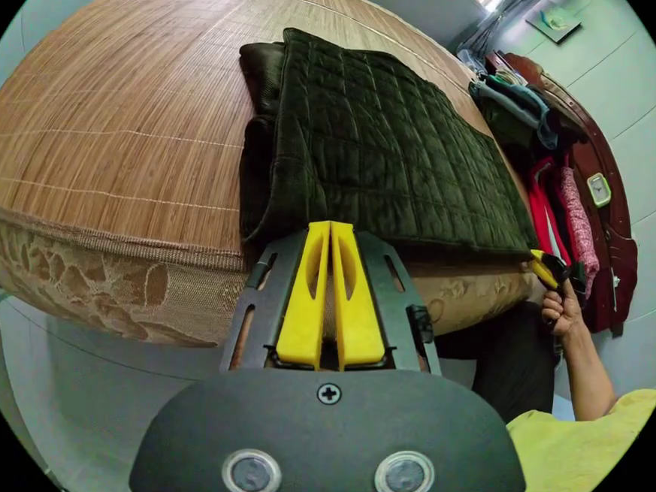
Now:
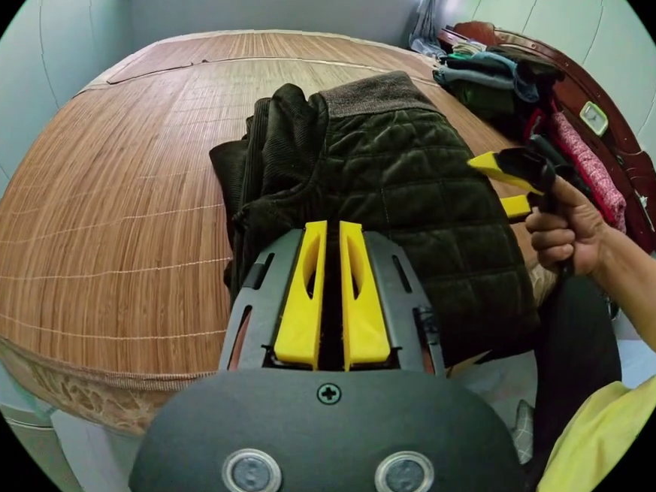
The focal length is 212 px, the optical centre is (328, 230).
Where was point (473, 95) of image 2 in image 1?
[498, 117]
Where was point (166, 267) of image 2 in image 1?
[188, 140]
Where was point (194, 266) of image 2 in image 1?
[218, 146]
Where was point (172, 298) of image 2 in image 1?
[186, 168]
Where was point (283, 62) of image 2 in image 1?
[339, 17]
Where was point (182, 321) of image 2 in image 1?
[191, 191]
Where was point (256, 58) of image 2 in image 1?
[315, 4]
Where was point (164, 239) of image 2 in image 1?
[193, 116]
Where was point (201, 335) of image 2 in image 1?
[206, 208]
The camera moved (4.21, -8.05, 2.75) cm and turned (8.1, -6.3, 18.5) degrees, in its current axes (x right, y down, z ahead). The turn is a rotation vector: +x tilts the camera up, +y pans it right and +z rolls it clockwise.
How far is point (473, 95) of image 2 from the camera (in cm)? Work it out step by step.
Same point in image 1: (498, 117)
Lens distortion: too large to triangulate
Depth ~ 88.2 cm
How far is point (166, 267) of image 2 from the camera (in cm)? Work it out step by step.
Same point in image 1: (188, 140)
Lens distortion: too large to triangulate
Depth ~ 25.6 cm
